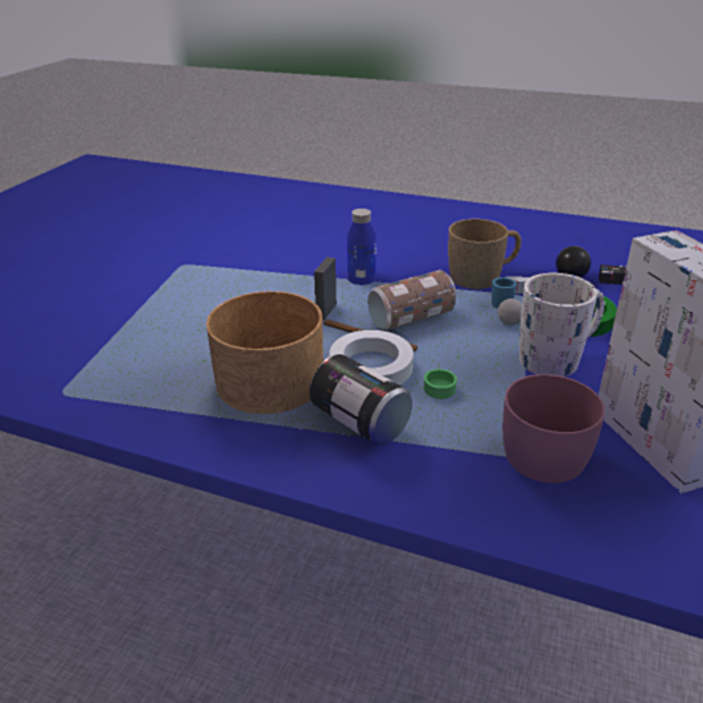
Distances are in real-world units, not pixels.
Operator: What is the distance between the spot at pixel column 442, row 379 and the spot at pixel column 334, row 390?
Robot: 0.18 m
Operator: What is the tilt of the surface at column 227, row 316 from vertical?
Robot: 0 degrees
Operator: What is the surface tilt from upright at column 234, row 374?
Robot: 1 degree
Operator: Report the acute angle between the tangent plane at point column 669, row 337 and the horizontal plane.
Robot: 90 degrees
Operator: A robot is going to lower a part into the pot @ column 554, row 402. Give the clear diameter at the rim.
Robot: 0.10 m
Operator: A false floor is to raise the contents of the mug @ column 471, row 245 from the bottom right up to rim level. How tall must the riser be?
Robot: 0.09 m
